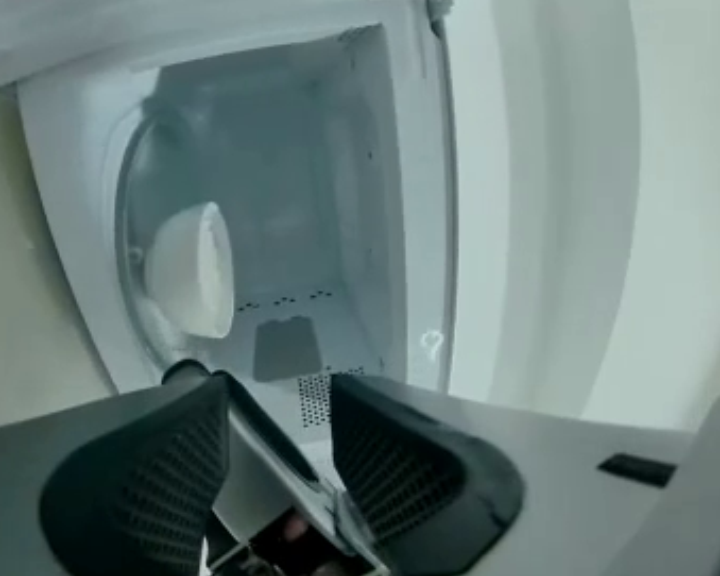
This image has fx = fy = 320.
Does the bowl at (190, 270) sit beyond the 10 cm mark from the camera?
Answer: yes
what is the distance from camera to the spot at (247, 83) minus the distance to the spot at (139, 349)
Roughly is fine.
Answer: ~11 cm
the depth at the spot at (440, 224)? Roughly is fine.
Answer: ~18 cm
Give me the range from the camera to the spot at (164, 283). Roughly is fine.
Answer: ~17 cm
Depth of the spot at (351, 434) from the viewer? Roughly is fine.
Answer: ~11 cm
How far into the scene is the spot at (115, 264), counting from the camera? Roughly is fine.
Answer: ~15 cm
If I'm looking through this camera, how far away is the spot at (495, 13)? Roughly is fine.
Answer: ~39 cm
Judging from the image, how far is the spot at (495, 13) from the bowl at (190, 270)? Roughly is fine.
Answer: ~58 cm
